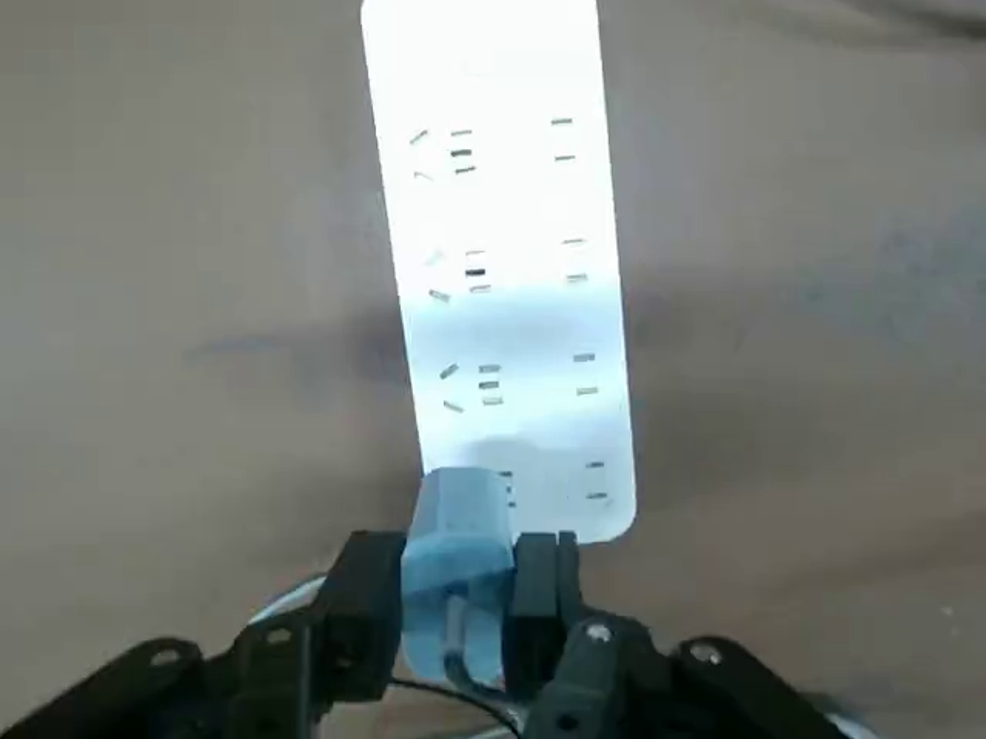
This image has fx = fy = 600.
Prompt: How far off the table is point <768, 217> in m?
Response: 0.000 metres

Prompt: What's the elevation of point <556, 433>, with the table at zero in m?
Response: 0.021 metres

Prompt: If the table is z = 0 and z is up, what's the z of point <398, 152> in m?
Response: 0.018 metres

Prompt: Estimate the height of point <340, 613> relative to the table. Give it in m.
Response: 0.142 metres

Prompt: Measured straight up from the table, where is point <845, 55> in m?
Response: 0.000 metres

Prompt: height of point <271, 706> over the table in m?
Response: 0.167 metres

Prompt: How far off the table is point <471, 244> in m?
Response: 0.020 metres

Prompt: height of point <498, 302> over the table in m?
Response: 0.021 metres

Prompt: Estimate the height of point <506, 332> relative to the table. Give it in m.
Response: 0.021 metres

